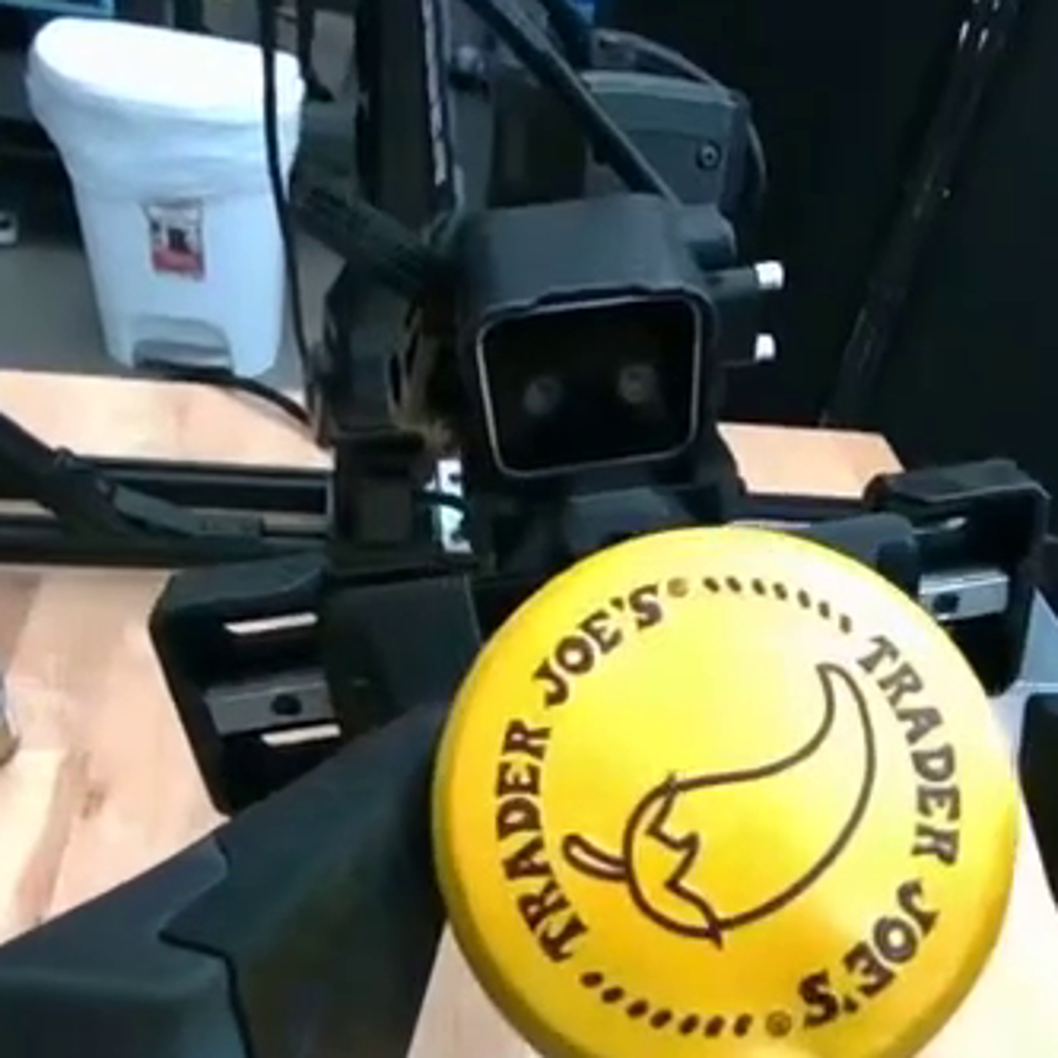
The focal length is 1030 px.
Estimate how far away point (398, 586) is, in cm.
19.1
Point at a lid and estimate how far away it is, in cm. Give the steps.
Position in the image: (729, 799)
Opposite edges: (515, 615), (933, 1033)
Apparent span = √((933 − 515)² + (1033 − 615)²) = 591 px
True span ≈ 4.7 cm
Distance = focal length × true span / apparent span = 1030 × 4.7 / 591 = 8.2 cm
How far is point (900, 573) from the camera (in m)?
0.199
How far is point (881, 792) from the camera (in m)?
0.082
